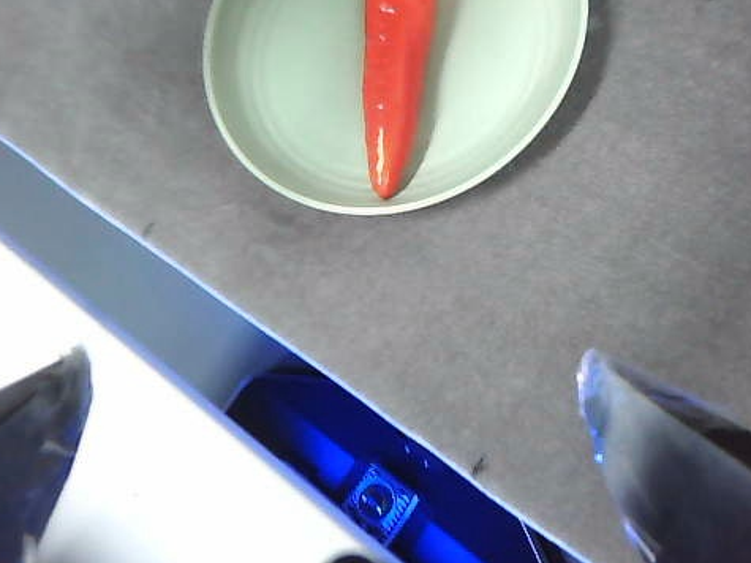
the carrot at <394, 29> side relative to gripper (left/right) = right
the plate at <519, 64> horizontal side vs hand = right
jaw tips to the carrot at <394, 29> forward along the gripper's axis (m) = 0.242
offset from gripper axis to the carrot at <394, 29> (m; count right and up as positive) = 0.026, 0.040
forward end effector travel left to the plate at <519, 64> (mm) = 250
